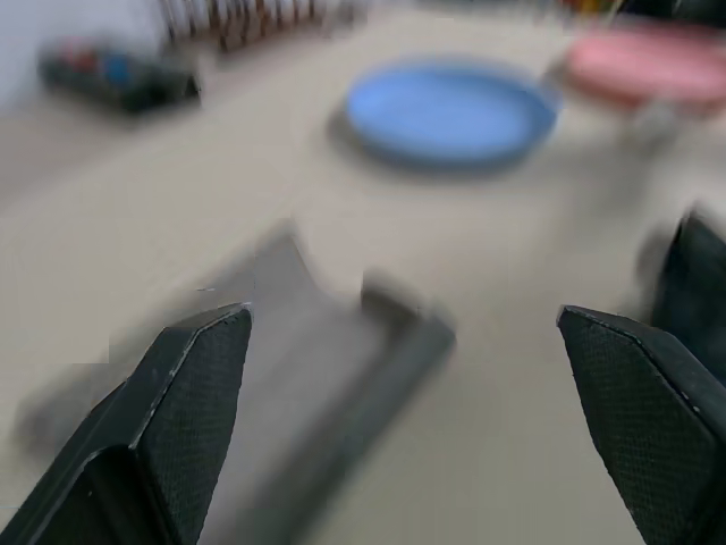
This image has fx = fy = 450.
Out of the surface at (x=186, y=83) and the surface at (x=219, y=383), which is closer in? Tell me briefly.
Pretty sure it's the surface at (x=219, y=383).

What's the spatial distance between the surface at (x=491, y=110) and the surface at (x=583, y=68)? (Unit: millimeters) No need to be exact. Tell me briefly.
That's roughly 147 mm.

Roughly how far is the surface at (x=641, y=451) from the surface at (x=642, y=376) in the actual scene? (Unit: millimeters) No need to be exact. Tell me briefly.
Straight line: 12 mm.

What's farther from the viewpoint: the surface at (x=583, y=68) or the surface at (x=310, y=134)? Tell me briefly.
The surface at (x=583, y=68) is the more distant one.

Compare the depth of the surface at (x=642, y=376) and the surface at (x=491, y=110); which is closer to the camera? Tell me briefly.
That's the surface at (x=642, y=376).

how far is it the surface at (x=219, y=383) to the surface at (x=310, y=134)
(Unit: millimeters) No need to be exact. Tell me briefly.
It comes to 366 mm.

